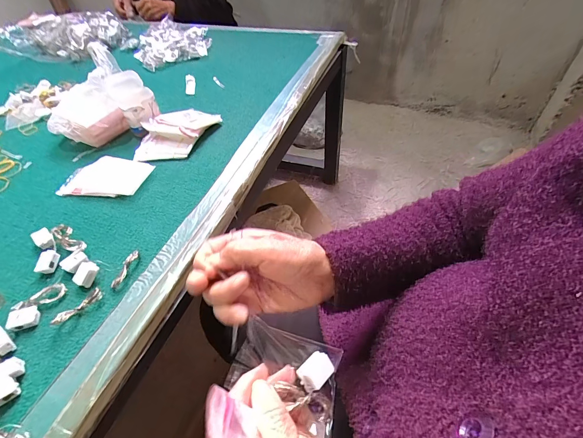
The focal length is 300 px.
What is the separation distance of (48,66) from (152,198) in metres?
0.710

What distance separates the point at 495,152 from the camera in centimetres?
135.9

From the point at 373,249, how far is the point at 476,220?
103 millimetres

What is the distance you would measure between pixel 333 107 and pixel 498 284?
3.270ft

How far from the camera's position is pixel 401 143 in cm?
150.7

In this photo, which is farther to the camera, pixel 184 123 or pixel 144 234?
pixel 184 123

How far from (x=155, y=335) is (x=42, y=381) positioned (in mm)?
107

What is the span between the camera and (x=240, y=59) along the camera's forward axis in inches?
32.59

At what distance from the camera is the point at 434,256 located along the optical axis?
296 millimetres

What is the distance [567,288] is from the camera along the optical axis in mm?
159

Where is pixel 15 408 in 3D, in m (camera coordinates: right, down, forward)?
(-0.263, 0.180, 0.288)

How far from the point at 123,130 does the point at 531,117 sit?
1.690 m

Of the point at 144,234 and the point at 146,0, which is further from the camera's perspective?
the point at 146,0

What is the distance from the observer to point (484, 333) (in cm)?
18.4

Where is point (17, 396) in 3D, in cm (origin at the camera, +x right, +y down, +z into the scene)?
(-26.7, 17.3, 29.5)

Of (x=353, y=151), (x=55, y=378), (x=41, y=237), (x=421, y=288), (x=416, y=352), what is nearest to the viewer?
(x=416, y=352)

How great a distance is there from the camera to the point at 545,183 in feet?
0.601

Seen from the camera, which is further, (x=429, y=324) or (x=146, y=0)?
(x=146, y=0)

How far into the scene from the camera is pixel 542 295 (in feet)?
0.542

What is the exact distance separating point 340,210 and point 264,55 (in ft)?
2.088

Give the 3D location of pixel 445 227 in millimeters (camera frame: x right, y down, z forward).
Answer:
(155, 9, 306)

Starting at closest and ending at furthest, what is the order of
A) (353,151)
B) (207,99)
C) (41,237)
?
1. (41,237)
2. (207,99)
3. (353,151)

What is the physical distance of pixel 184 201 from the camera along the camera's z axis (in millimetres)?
468
